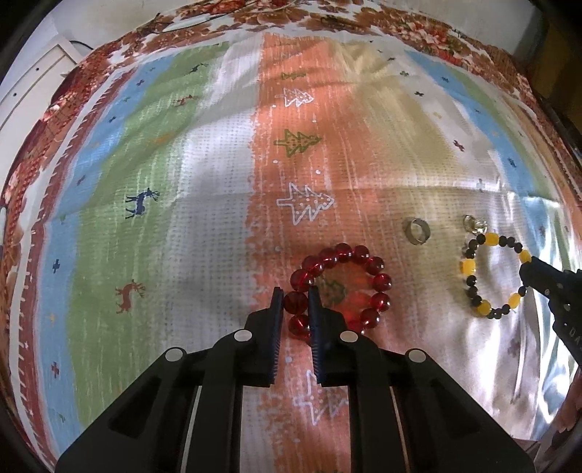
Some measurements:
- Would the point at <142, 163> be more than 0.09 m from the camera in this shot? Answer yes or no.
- Yes
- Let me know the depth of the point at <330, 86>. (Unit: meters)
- 0.231 m
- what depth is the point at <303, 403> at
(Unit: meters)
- 0.112 m
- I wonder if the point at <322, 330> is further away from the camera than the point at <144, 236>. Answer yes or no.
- No
